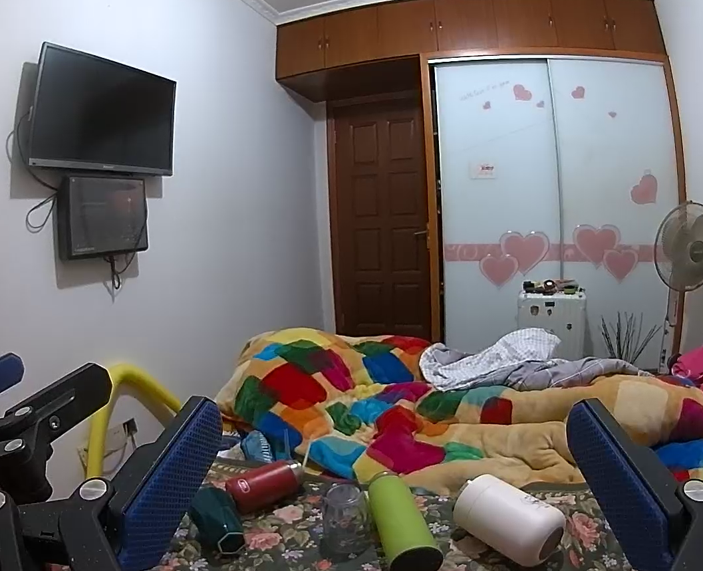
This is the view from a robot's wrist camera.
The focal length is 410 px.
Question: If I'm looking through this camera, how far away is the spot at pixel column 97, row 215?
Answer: roughly 4.2 ft

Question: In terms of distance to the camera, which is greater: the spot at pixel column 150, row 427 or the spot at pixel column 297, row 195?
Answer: the spot at pixel column 297, row 195

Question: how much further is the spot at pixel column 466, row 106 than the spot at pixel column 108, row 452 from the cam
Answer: roughly 3.0 ft

